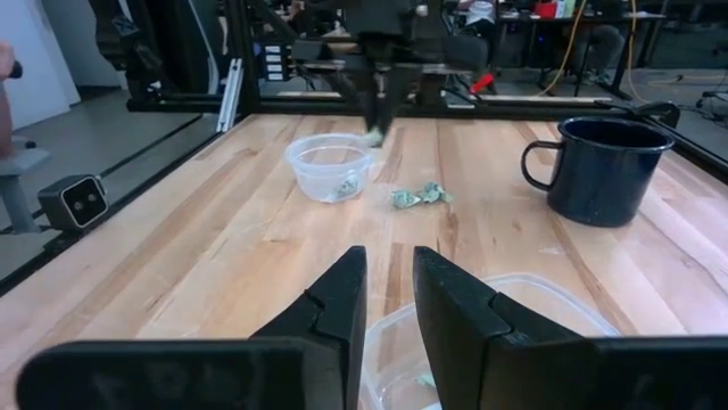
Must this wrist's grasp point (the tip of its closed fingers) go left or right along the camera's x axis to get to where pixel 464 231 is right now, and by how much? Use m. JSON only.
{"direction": "right", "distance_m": 0.098}

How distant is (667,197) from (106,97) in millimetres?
4721

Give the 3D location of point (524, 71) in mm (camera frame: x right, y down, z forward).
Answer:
(1590, -1297, 3598)

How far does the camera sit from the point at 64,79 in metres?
3.55

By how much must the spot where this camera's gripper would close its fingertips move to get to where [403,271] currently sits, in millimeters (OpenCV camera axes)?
(27, 43, 230)

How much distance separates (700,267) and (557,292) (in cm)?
14.8

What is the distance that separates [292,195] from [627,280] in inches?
14.13

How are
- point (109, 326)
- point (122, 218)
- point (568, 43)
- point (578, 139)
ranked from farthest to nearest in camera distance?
point (568, 43) > point (122, 218) > point (578, 139) > point (109, 326)

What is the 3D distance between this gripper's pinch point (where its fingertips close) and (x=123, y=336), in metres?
0.27

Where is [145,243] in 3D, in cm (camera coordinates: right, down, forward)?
(-22.6, 4.0, 38.5)

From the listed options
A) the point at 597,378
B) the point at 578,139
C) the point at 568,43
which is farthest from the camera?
the point at 568,43

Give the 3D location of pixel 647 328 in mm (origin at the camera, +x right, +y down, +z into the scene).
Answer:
(215, 93, 276)

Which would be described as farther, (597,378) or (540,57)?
(540,57)

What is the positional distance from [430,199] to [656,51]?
483.3 centimetres

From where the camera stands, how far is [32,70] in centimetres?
329.4

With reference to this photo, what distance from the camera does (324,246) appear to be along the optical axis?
1.232 ft

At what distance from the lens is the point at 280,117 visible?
0.75 metres

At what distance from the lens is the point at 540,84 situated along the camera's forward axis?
3505mm

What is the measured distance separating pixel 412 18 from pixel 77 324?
1.213 feet

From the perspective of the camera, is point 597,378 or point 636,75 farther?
point 636,75

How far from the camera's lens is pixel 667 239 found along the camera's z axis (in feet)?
1.23

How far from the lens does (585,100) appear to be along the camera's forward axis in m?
0.73

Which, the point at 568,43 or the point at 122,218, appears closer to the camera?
the point at 122,218

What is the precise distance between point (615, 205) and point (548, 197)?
0.07 meters

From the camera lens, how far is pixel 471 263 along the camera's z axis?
346 mm

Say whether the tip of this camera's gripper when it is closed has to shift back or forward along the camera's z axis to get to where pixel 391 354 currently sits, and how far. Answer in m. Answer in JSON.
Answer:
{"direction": "forward", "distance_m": 0.154}

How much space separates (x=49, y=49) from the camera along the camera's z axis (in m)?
3.40
